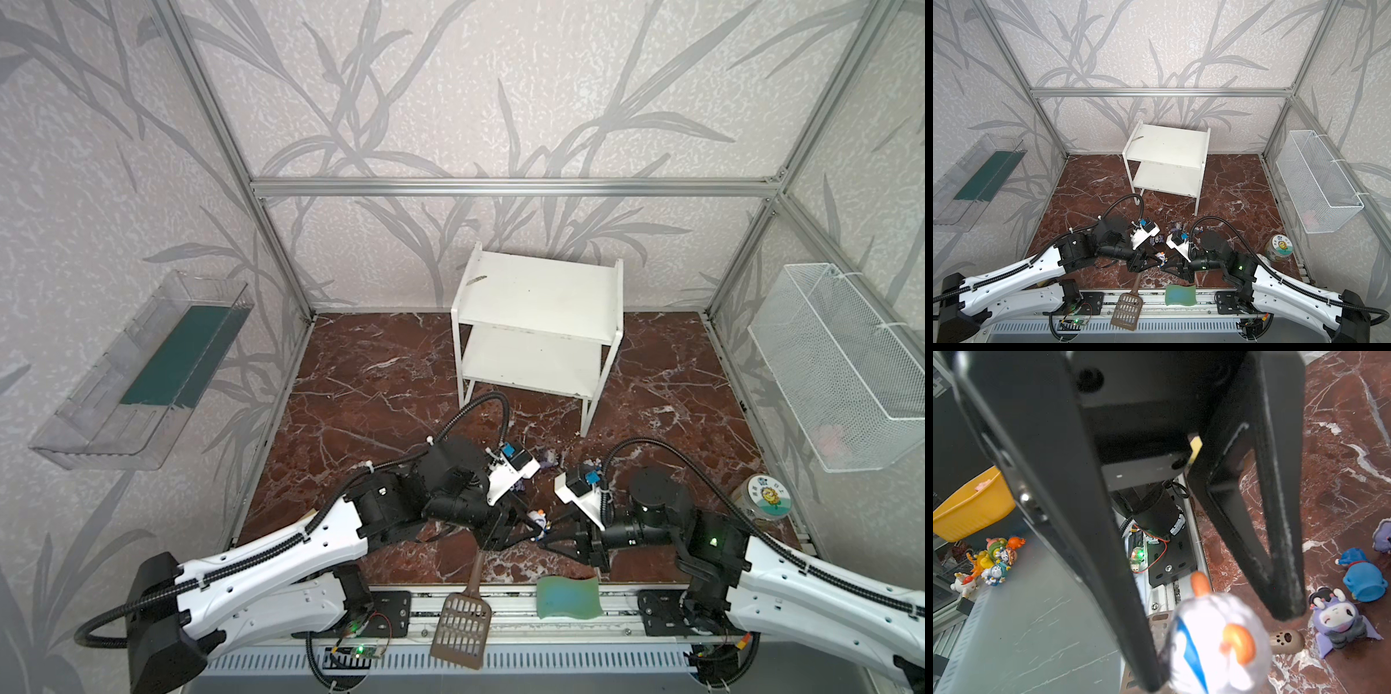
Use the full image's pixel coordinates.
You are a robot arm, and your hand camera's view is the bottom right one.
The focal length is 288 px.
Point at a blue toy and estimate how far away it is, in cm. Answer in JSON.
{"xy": [1363, 577], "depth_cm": 25.2}
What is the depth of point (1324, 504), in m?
0.35
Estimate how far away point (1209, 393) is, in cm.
9.7
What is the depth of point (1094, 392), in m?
0.08
